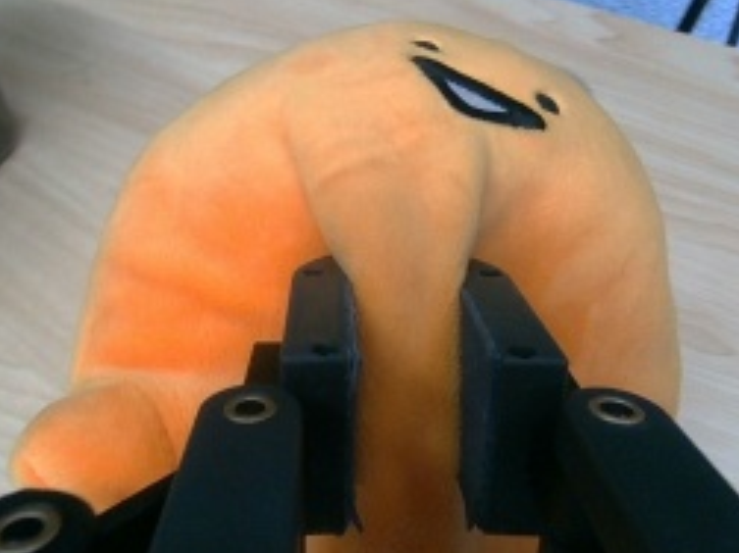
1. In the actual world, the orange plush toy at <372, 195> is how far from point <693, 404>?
roughly 20.3 cm
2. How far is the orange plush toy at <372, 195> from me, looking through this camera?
10.7 cm, roughly.
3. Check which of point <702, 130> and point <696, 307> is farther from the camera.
point <702, 130>
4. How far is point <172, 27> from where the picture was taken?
Estimated at 38.5 cm.
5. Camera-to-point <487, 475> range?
8.2 cm, roughly.
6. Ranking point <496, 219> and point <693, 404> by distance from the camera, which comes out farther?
Point <693, 404>, I'd say.
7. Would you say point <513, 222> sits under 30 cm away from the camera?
Yes.
